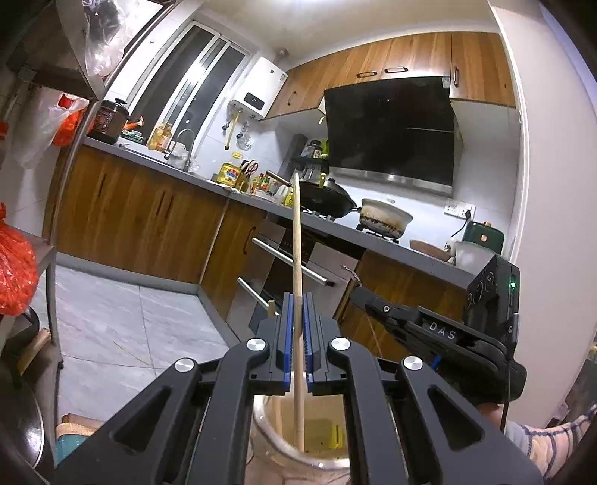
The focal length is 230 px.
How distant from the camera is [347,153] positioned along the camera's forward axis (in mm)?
1403

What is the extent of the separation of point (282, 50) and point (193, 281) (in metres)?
2.28

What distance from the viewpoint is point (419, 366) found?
0.06 meters

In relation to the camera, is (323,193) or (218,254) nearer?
(323,193)

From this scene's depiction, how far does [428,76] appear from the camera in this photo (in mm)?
768

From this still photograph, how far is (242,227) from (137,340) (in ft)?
2.71

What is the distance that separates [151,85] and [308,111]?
4.604 feet

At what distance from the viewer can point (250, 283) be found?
1.08m

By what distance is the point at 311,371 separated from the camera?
72mm

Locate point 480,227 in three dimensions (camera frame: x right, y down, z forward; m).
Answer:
(0.735, -0.070, 0.694)

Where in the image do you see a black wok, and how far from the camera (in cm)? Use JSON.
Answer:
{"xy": [328, 198], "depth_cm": 114.7}

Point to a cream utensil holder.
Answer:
(299, 453)

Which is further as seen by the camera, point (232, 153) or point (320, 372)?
point (232, 153)

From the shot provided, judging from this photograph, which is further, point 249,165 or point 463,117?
point 249,165

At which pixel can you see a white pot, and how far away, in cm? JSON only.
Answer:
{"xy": [384, 220], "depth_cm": 89.6}

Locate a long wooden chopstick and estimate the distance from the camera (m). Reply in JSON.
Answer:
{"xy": [297, 239], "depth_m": 0.162}

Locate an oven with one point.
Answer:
(287,257)

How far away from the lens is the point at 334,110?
1.33 m

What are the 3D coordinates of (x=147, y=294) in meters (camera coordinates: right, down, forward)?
(-0.927, 0.313, 1.205)

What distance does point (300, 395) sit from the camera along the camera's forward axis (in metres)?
0.10

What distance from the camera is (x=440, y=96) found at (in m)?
0.77

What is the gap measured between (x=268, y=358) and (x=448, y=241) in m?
0.99
